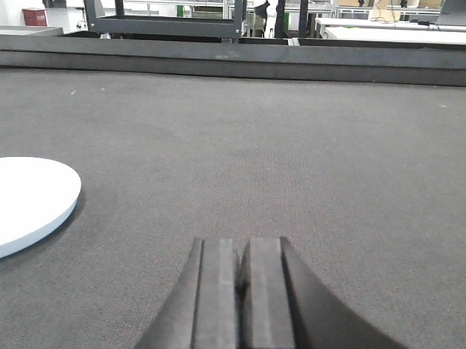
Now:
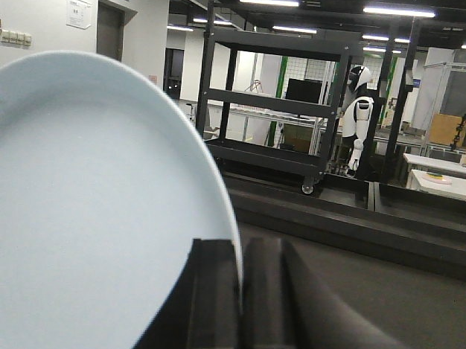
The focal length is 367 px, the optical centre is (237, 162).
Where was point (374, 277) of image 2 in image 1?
[308, 92]
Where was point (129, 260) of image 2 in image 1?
out of view
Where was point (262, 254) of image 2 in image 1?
on the gripper
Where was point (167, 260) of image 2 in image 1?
out of view
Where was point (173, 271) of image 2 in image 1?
out of view
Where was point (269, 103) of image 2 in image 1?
out of view
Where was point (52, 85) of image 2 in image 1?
out of view
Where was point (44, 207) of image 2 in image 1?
out of view
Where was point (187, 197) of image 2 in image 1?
out of view
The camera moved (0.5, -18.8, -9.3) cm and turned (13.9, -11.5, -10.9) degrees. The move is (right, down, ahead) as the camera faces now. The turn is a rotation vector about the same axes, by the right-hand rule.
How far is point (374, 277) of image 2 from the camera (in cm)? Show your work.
In image 1: (308, 92)
Lens distortion: small
Corrected for the turn = (308, 92) rotated by (-13.9, 11.5, 10.9) degrees = (391, 203)
Parallax in y = 203 - 277 = -74 px
Pixels from centre = 203 - 162 = 41 px
Depth = (focal length × move down - pixels from centre × move ahead) / parallax = (367 × (-18.8) - 41 × (-9.3)) / (-74) = (-6899.6 - (-381.3)) / (-74) = -6518.3 / (-74) = 88.1 cm
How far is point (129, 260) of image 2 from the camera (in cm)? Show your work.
In image 1: out of view, so can't triangulate
Depth by eye ≈ 15.6 cm
